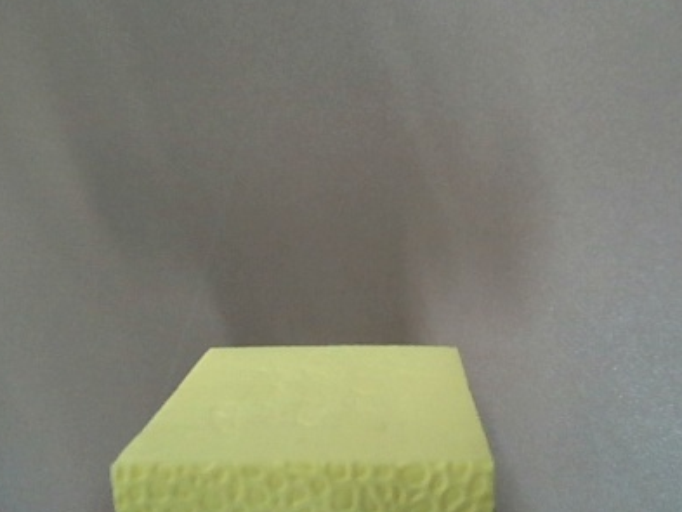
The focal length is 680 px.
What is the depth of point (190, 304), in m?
0.232
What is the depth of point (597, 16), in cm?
18.8
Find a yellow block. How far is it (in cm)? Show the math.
Location: (304, 505)
Edges: (117, 510), (491, 510)
Size in the image = 491 - 117 = 374 px
Actual size ≈ 6.0 cm
Distance from the camera = focal length * actual size / size in the image = 680 * 6.0 / 374 = 10.9 cm
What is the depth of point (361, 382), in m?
0.137
